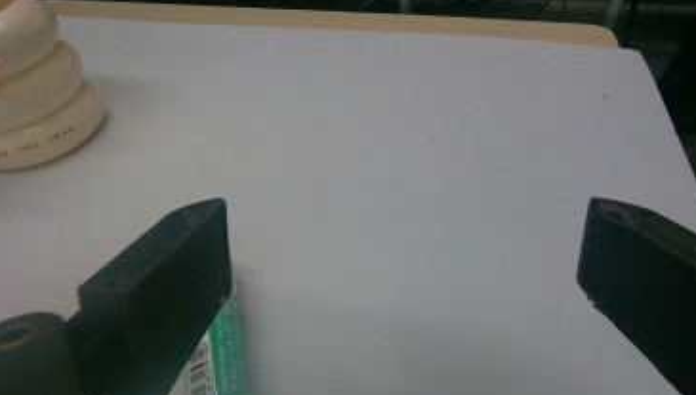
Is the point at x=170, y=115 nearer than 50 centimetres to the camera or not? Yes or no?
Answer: Yes.
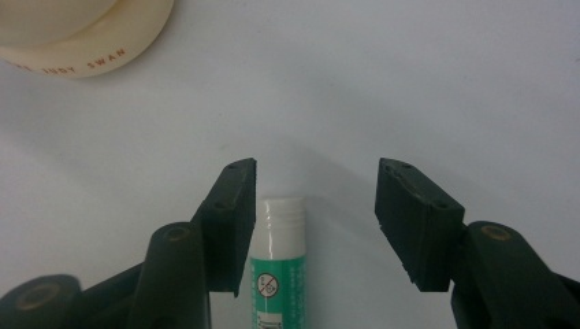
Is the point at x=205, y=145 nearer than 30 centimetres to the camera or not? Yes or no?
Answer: Yes.
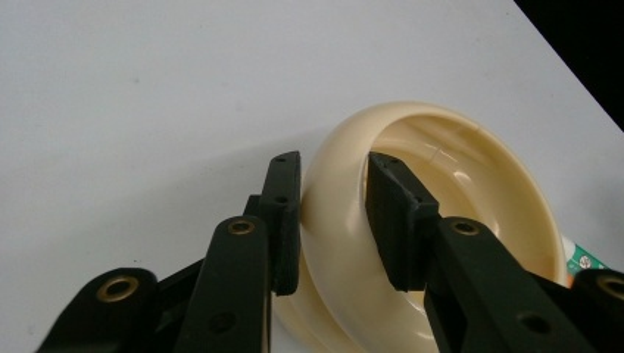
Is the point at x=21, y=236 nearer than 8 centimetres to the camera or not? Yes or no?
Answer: No.
